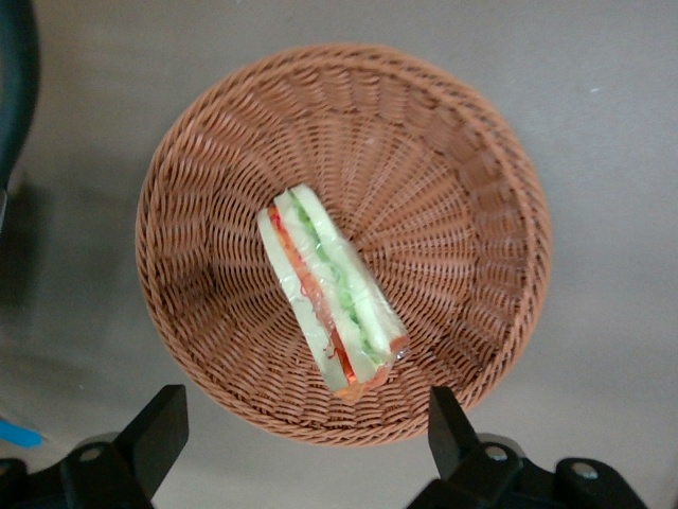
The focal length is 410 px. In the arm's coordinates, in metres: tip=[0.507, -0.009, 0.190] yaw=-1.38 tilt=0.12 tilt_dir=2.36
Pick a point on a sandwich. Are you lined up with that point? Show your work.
Sandwich: at (354, 333)
Going straight down, the gripper lands at: (334, 314)
Gap right in the image ≈ 0.013 m
Gap up in the image ≈ -0.009 m
Image right, in the arm's axes = (cos(yaw), sin(yaw)) = (cos(-1.38), sin(-1.38)) = (0.190, -0.982)
Image up, in the arm's axes = (-sin(yaw), cos(yaw)) = (0.982, 0.190)
Move = gap right × image right + gap up × image up = 0.013 × (0.190, -0.982) + (-0.009) × (0.982, 0.190) = (-0.006, -0.014) m
Target = tip + move = (0.507, -0.009) + (-0.006, -0.014) = (0.501, -0.023) m
Distance to move = √((-0.006)² + (-0.014)²) = 0.015 m
Lined up (within 0.02 m)? 0.015 < 0.02, so yes
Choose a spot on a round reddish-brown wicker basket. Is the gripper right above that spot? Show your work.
Round reddish-brown wicker basket: at (422, 175)
Going straight down, the gripper lands at: (334, 314)
Gap right in the image ≈ 0.058 m
Gap up in the image ≈ 0.078 m
Image right, in the arm's axes = (cos(yaw), sin(yaw)) = (cos(-1.38), sin(-1.38)) = (0.190, -0.982)
Image up, in the arm's axes = (-sin(yaw), cos(yaw)) = (0.982, 0.190)
Move = gap right × image right + gap up × image up = 0.058 × (0.190, -0.982) + 0.078 × (0.982, 0.190) = (0.088, -0.042) m
Target = tip + move = (0.507, -0.009) + (0.088, -0.042) = (0.595, -0.051) m
Distance to move = √(0.088² + (-0.042)²) = 0.098 m
Lined up (within 0.02 m)? 0.098 ≥ 0.02, so no
